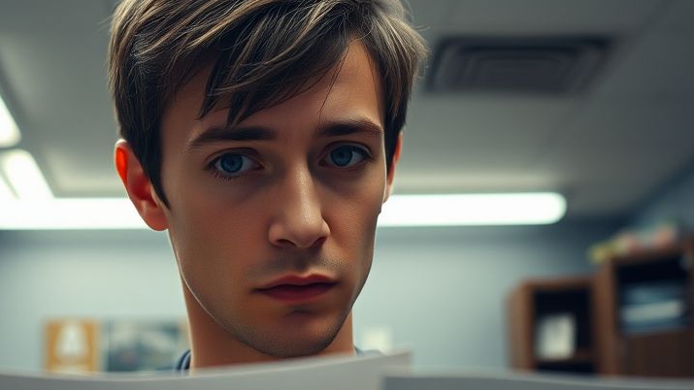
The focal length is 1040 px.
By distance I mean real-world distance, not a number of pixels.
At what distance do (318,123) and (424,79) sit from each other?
3.67 meters

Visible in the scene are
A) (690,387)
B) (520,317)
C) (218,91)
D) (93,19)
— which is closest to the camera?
(690,387)

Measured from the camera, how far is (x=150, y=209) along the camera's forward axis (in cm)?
92

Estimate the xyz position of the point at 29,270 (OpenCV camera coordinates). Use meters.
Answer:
(-2.09, 0.49, 6.82)

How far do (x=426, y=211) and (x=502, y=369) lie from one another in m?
1.32

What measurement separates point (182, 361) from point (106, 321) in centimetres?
594

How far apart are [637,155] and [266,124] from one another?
511 cm

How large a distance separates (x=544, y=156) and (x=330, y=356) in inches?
191

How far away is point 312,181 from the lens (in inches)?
31.6

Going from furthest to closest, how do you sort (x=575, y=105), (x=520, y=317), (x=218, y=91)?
(x=520, y=317), (x=575, y=105), (x=218, y=91)

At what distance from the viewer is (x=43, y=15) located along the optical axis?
3.77m

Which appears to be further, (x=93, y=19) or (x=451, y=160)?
(x=451, y=160)

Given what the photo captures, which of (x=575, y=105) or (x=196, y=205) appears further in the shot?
(x=575, y=105)

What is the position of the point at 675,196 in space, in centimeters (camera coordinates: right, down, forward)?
(190, 1, 612)

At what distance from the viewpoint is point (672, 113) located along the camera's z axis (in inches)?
197

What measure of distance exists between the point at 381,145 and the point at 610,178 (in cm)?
544

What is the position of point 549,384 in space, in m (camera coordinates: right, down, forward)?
(0.12, 0.11, 0.60)

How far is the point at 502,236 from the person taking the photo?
277 inches

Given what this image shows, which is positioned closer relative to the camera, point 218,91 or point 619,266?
point 218,91

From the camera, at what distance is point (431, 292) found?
23.0 ft

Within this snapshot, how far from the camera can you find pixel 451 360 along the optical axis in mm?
6871

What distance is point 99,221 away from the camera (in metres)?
6.38

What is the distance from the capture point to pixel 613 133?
207 inches
